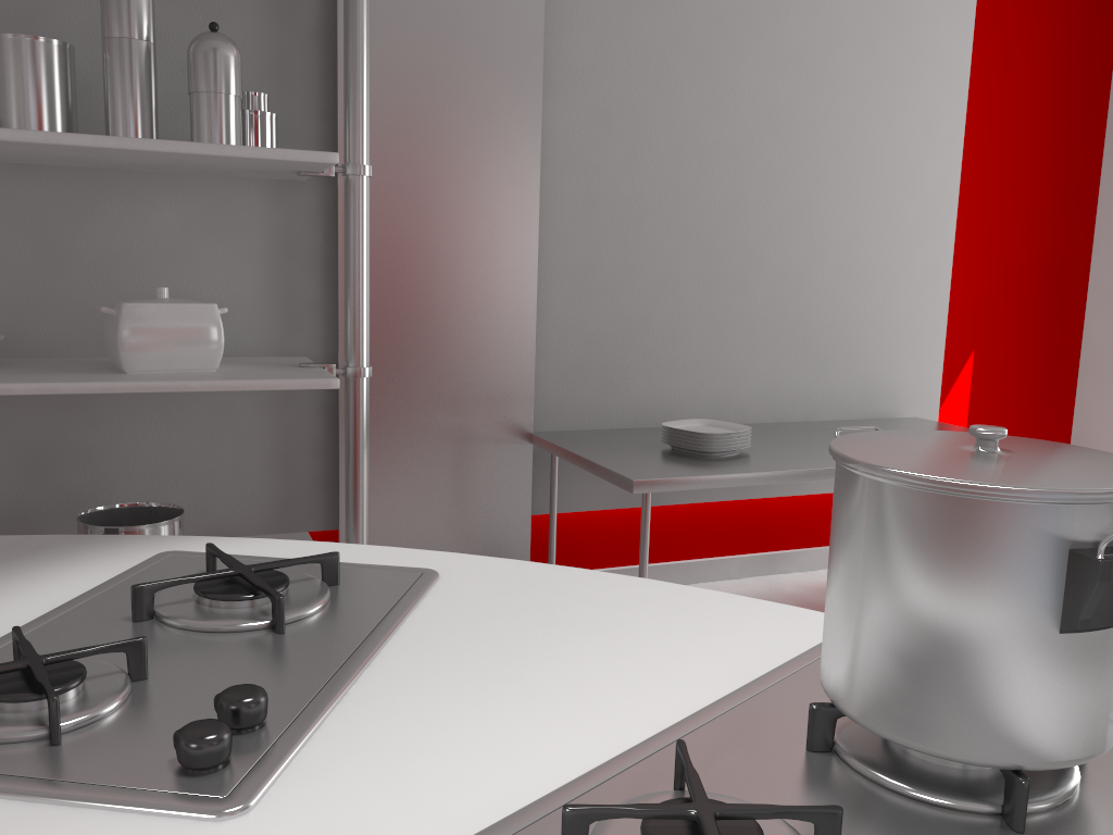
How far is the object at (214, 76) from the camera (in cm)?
215.3
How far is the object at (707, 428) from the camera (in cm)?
279.5
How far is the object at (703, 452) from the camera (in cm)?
280.3
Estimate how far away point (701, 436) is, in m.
2.79
